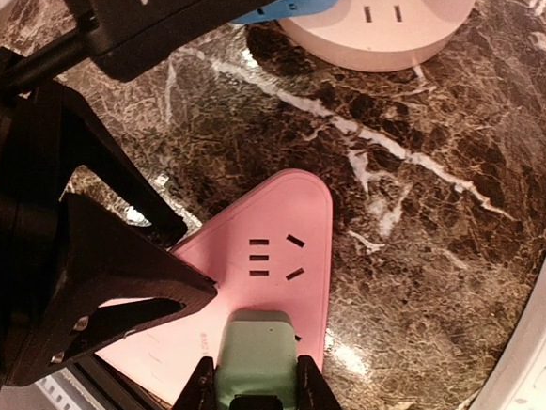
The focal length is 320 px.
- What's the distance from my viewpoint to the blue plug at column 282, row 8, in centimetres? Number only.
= 10.7
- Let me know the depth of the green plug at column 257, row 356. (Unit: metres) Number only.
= 0.089
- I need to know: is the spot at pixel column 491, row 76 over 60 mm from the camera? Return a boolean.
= true
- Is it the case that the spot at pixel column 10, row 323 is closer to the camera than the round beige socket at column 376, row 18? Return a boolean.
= true
